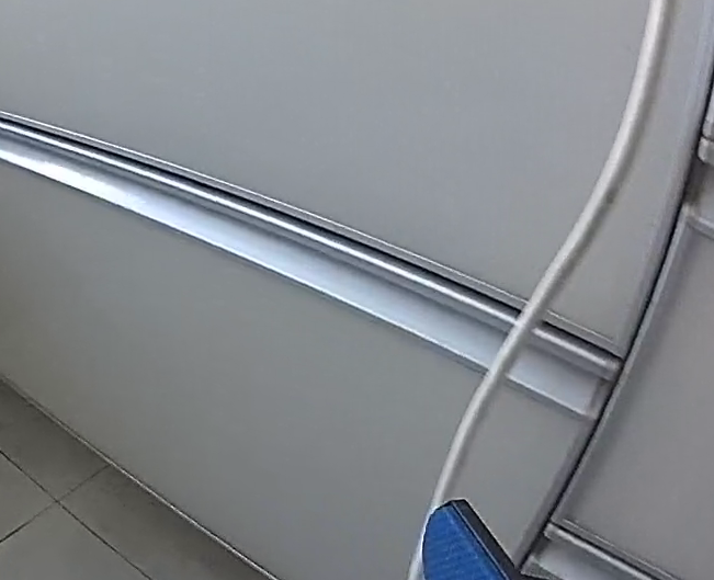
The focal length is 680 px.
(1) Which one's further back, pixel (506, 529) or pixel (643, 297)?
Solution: pixel (506, 529)
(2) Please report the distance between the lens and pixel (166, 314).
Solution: 0.461 m
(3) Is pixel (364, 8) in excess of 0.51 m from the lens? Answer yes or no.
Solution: no
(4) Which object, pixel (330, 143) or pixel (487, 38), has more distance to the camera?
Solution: pixel (330, 143)
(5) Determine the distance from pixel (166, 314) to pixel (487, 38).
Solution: 0.297 m
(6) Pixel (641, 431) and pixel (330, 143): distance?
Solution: 0.207 m
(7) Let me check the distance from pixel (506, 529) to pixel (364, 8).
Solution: 0.283 m
